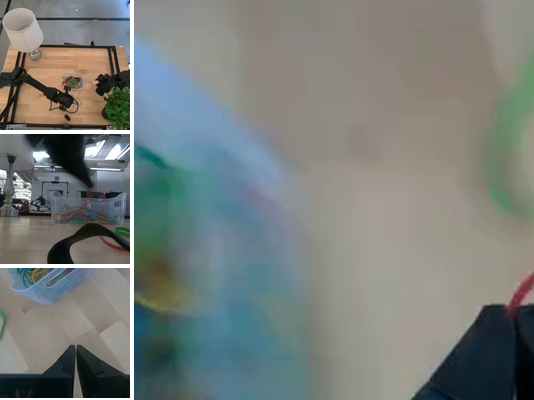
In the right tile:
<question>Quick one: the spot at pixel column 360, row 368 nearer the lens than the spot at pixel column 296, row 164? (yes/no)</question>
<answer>yes</answer>
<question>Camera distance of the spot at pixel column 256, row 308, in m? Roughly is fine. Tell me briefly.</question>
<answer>About 0.20 m from the camera.</answer>
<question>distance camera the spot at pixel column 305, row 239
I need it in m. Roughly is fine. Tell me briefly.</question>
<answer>I'd say 0.21 m.</answer>
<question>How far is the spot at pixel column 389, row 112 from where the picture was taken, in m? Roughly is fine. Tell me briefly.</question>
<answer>Roughly 0.21 m from the viewpoint.</answer>
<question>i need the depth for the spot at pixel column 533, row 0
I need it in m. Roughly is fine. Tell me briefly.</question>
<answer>Around 0.19 m.</answer>
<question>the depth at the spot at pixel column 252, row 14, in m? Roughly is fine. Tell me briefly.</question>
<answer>Around 0.24 m.</answer>
